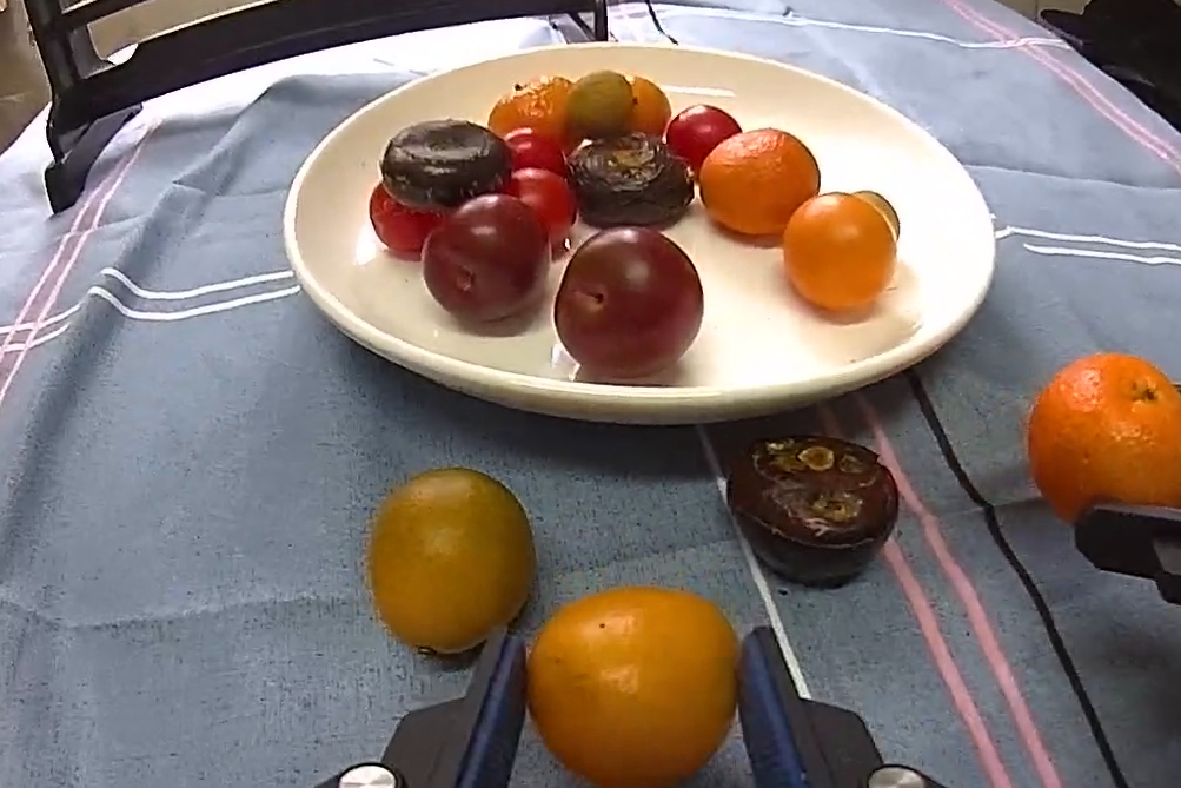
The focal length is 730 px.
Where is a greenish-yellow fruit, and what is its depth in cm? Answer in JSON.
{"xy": [450, 560], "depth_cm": 14.0}
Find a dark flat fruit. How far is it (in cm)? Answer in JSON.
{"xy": [813, 507], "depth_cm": 16.3}
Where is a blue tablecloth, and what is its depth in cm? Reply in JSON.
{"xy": [51, 520], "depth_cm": 16.8}
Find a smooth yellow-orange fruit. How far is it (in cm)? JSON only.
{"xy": [635, 688], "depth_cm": 11.0}
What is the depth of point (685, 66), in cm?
32.0
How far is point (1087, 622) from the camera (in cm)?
16.5
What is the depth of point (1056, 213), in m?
0.305
